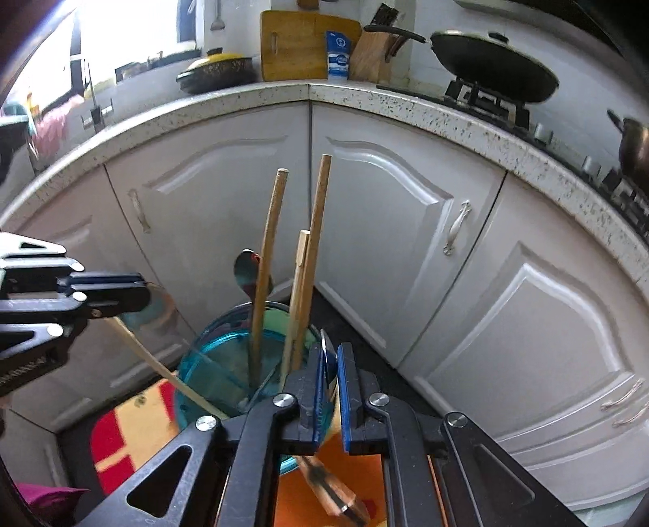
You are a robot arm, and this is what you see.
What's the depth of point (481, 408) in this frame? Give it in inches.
19.1 inches
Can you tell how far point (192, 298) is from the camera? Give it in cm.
63.7 centimetres
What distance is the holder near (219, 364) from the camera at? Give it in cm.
18.8 centimetres
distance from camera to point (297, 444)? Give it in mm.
64 millimetres
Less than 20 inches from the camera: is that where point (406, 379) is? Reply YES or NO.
NO
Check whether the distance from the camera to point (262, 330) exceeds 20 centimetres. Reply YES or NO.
NO
